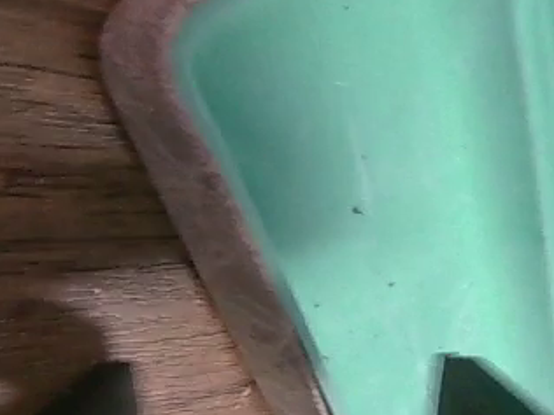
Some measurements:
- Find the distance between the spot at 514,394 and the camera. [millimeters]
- 79 millimeters
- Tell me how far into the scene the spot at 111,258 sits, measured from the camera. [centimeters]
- 9.3 centimeters
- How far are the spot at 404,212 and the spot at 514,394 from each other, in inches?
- 1.6 inches
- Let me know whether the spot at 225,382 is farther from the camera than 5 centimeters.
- yes
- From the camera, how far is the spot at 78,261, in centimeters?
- 9.0 centimeters
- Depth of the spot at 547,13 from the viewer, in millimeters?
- 111 millimeters
